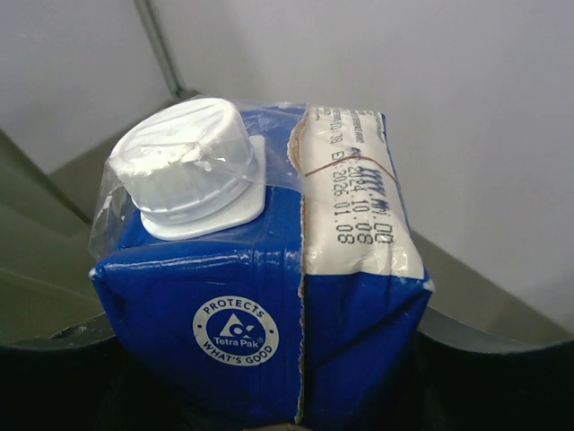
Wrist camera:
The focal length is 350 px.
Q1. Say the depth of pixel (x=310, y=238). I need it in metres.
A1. Its depth is about 0.063 m.

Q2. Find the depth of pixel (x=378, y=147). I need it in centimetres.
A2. 8.7 cm or so.

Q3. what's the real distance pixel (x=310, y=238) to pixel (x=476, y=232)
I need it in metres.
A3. I get 0.443 m.

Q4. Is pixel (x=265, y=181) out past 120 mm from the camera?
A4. Nope.

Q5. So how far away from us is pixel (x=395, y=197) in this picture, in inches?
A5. 2.9 in.

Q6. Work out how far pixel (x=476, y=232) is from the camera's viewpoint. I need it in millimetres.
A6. The depth is 439 mm.

